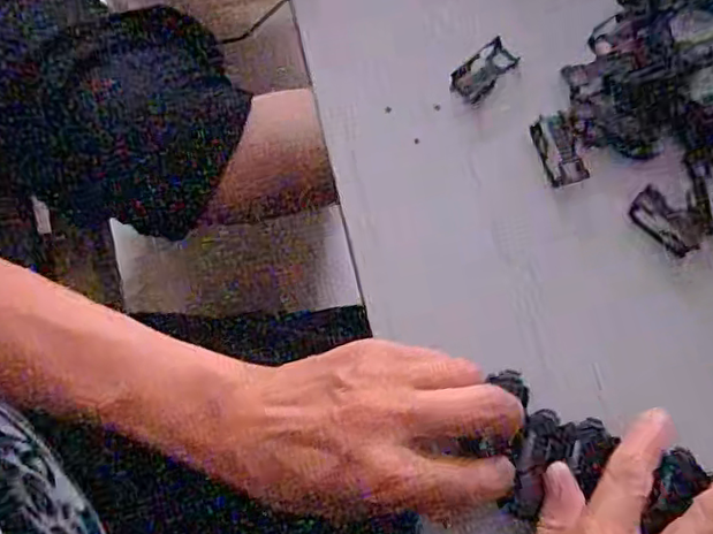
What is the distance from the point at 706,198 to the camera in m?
0.366

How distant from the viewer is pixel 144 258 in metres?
0.517

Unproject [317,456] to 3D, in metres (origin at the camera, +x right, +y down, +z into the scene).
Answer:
(-0.015, 0.075, 0.280)

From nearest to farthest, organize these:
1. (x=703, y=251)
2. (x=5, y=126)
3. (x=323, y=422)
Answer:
(x=323, y=422)
(x=703, y=251)
(x=5, y=126)

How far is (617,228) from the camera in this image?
14.59 inches

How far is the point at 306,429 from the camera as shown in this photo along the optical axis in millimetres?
286

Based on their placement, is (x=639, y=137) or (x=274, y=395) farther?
(x=639, y=137)

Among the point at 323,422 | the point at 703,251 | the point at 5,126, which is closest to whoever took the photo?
the point at 323,422

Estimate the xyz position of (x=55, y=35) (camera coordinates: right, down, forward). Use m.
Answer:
(-0.207, -0.160, 0.492)

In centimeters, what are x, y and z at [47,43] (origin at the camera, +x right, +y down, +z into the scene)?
(-21.6, -15.7, 49.9)

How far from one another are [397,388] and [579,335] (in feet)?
0.453

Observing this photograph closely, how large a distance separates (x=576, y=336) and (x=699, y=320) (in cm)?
6.3

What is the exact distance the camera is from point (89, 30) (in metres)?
0.503

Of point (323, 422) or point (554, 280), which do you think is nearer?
point (323, 422)

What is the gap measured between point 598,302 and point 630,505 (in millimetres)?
116

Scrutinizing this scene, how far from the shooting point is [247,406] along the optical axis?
303 mm

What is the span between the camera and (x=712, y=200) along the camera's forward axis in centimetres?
36.6

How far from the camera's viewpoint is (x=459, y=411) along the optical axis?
10.97 inches

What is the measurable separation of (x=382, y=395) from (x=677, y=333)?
18.0 cm

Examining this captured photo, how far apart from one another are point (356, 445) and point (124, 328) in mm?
125

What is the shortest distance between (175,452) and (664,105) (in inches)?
12.17

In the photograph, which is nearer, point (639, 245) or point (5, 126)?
point (639, 245)

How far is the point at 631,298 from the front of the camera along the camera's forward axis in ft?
1.214
